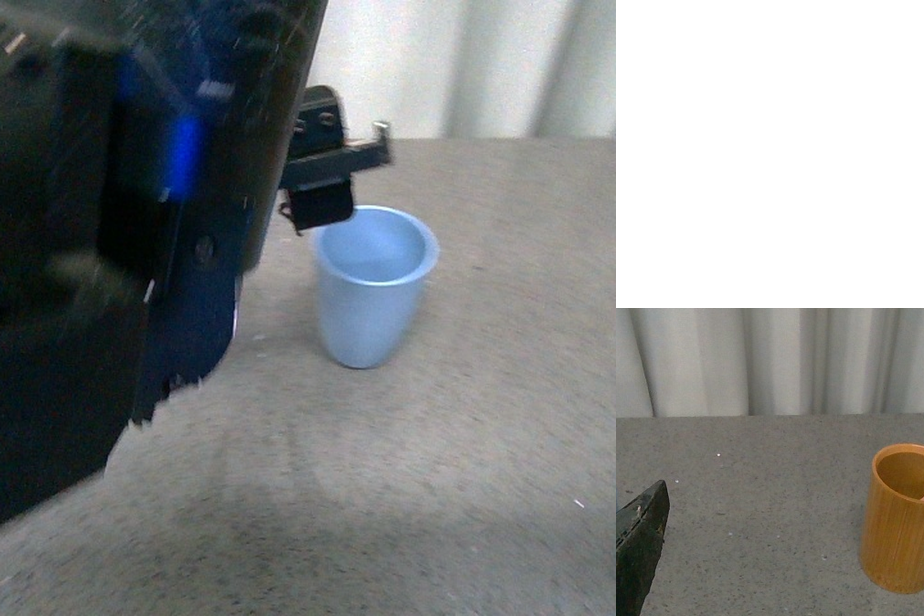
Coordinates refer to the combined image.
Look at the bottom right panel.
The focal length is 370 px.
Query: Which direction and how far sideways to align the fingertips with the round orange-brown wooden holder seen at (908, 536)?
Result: 106 millimeters to the right.
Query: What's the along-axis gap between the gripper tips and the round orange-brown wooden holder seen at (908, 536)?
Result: 148 millimeters.
